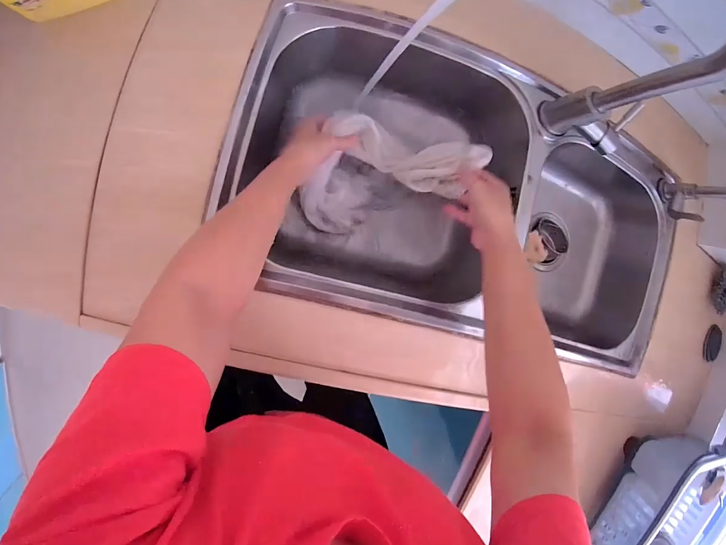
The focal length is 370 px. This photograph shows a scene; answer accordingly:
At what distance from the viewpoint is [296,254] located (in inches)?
22.41

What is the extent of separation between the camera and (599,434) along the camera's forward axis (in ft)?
1.77

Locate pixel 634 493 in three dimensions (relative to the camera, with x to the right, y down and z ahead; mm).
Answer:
(489, 355, 433)

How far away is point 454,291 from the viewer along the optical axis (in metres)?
0.59

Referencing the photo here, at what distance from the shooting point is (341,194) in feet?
1.82

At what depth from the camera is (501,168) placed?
57.8cm

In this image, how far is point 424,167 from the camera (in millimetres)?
533

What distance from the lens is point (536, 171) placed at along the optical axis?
457 mm

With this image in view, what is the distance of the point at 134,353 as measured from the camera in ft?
0.66

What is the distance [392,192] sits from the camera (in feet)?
1.93

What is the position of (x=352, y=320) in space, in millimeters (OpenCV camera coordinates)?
(-12, 56, 431)

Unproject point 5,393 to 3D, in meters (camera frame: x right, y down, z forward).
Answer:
(-1.549, 0.446, 0.977)
